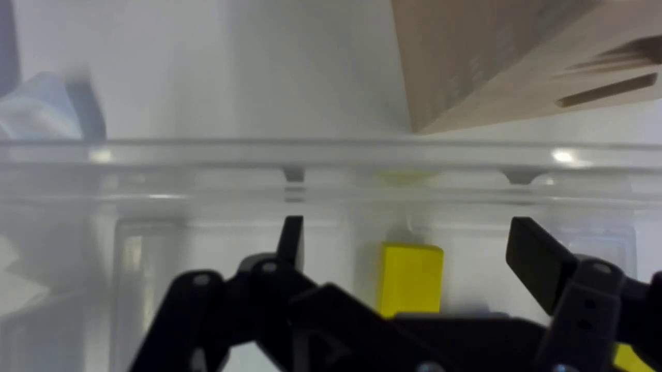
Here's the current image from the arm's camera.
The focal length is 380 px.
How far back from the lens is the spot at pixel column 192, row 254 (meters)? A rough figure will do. 0.20 meters
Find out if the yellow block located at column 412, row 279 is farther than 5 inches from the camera Yes
